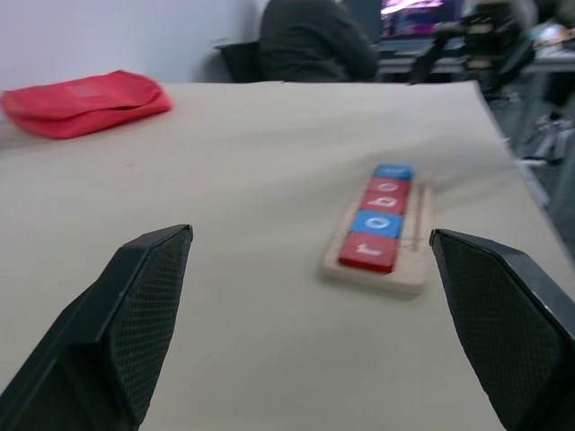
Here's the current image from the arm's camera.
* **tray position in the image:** x=410, y=273
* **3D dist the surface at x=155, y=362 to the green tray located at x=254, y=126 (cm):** Not in the image.
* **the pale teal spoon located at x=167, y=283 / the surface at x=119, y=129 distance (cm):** Not in view.
